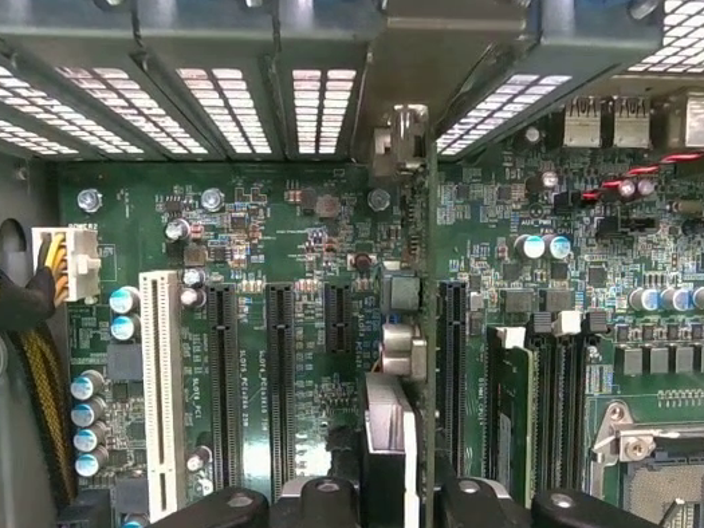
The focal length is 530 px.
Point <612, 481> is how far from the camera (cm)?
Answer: Estimated at 20cm.
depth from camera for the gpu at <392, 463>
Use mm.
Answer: Maybe 113mm.
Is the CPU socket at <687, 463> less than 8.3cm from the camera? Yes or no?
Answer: No.
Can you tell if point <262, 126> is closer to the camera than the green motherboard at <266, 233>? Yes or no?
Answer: Yes.
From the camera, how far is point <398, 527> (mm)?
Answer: That's 113mm.
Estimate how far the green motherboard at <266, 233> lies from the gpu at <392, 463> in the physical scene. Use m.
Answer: Roughly 0.10m in a straight line.
